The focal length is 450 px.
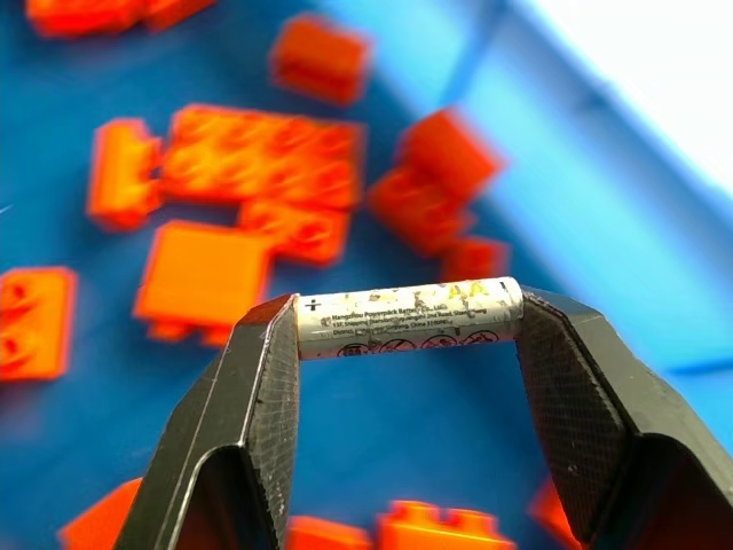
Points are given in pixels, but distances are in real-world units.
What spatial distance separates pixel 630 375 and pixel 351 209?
0.363 ft

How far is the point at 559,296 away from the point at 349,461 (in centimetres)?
7.9

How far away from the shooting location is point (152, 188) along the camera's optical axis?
15.4 cm

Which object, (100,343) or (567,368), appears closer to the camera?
(567,368)

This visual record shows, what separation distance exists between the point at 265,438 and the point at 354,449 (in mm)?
74

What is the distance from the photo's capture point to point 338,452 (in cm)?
13.3

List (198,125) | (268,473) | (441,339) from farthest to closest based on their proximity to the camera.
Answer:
1. (198,125)
2. (441,339)
3. (268,473)

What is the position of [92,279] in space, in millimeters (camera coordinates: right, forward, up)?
(-87, 145, -1)

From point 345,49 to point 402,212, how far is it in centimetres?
7.0

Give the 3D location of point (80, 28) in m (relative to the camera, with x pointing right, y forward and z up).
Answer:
(-0.112, 0.178, 0.099)

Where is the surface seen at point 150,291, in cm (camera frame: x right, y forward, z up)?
(-6.1, 13.0, -0.5)

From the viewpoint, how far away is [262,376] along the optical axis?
7.0 centimetres

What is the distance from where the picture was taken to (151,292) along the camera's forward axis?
0.130 metres

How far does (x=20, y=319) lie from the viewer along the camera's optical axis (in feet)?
0.438

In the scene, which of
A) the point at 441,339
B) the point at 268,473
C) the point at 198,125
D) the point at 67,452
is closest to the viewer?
the point at 268,473

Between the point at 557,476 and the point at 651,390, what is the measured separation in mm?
23

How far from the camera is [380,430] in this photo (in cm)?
13.6

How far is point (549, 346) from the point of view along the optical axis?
80mm

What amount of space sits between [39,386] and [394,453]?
10.8 cm

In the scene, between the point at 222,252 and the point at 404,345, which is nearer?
the point at 404,345

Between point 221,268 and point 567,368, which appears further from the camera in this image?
point 221,268

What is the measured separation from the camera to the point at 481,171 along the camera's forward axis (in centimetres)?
15.1

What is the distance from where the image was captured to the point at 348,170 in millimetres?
160
